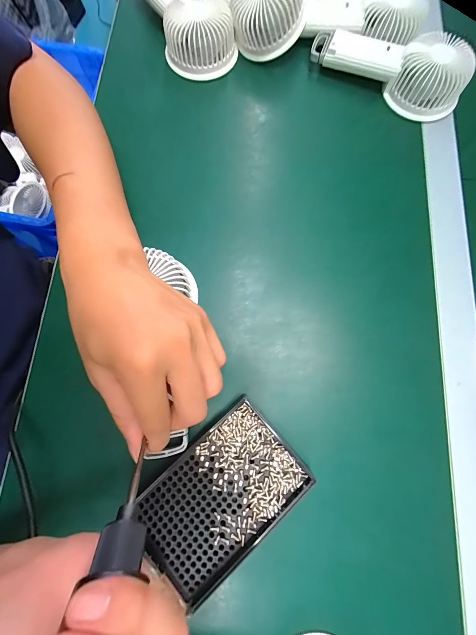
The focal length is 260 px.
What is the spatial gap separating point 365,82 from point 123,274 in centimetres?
37.5

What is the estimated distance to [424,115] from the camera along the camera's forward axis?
30.0 centimetres

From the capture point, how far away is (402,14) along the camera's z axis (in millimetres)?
309

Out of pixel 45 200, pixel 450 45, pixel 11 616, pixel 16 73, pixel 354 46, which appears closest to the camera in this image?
pixel 11 616

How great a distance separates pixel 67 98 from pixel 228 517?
37.9 centimetres

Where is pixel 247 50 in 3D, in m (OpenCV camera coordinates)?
(0.011, -0.322, 0.302)

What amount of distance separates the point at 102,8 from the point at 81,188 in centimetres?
174.0

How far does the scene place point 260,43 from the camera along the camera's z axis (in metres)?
0.284

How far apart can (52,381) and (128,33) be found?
0.466m

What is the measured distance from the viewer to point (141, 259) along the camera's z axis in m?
0.196

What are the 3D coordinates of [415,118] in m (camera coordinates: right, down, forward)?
(0.215, -0.241, 0.302)

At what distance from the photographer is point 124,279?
0.169 m

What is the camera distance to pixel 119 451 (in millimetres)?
268

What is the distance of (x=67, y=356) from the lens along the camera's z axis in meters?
0.262

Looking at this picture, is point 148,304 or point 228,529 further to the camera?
point 228,529

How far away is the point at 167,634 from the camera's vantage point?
0.096 meters

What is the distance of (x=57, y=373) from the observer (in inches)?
10.24

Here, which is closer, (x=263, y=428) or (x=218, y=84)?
(x=263, y=428)

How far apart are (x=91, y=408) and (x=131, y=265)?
0.174m

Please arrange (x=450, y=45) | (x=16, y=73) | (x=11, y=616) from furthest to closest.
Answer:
(x=450, y=45), (x=16, y=73), (x=11, y=616)

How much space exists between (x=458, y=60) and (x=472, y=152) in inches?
28.36

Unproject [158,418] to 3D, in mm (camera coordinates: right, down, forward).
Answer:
(-47, 60, 154)

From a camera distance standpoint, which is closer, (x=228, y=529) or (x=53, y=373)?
(x=228, y=529)
